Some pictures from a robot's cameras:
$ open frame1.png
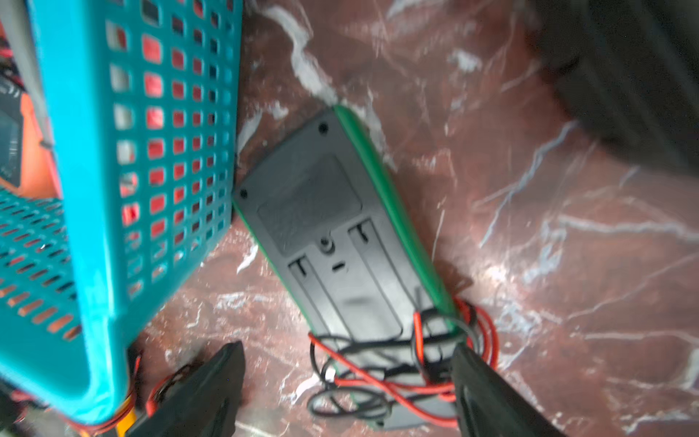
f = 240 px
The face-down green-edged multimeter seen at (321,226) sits 132 millimeters from the camera.
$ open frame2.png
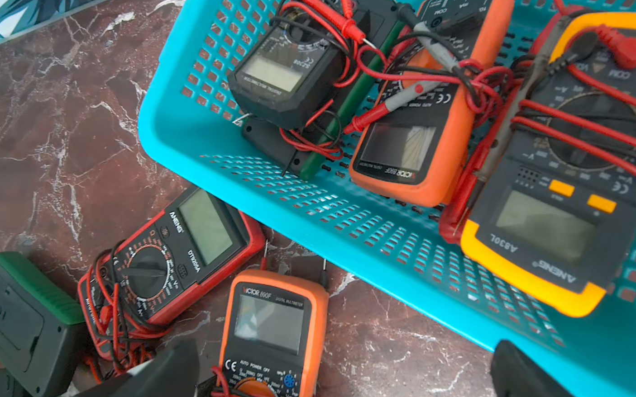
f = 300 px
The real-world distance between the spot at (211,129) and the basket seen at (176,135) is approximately 34 millimeters.
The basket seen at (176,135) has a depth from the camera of 240 millimeters.
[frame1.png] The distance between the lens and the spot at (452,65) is 123 millimeters.
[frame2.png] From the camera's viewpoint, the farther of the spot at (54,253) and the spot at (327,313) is the spot at (54,253).
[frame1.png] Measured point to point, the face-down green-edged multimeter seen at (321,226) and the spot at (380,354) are 76 millimeters apart.
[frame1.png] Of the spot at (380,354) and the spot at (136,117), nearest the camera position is the spot at (136,117).
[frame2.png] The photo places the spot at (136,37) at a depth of 401 millimeters.
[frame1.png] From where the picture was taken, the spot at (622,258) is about 124 millimeters away.
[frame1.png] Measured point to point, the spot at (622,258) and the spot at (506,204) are 59 millimeters apart.
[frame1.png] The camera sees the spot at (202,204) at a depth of 137 millimeters.
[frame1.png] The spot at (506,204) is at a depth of 133 millimeters.
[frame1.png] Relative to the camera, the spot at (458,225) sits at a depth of 142 millimeters.
